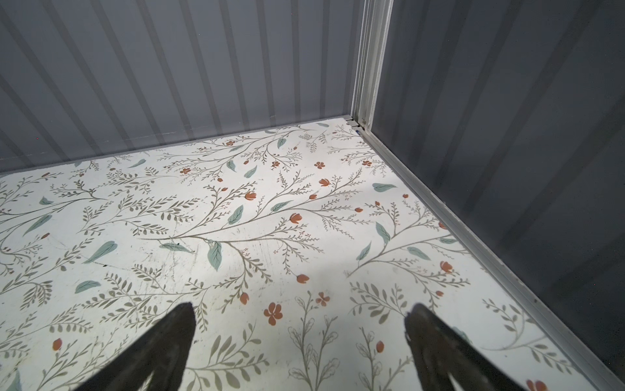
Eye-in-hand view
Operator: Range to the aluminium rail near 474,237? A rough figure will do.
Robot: ~10 in
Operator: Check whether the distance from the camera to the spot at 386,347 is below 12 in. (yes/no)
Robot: yes
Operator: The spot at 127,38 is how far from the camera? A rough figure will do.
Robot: ~13 in
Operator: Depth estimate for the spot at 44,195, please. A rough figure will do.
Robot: ~12 in
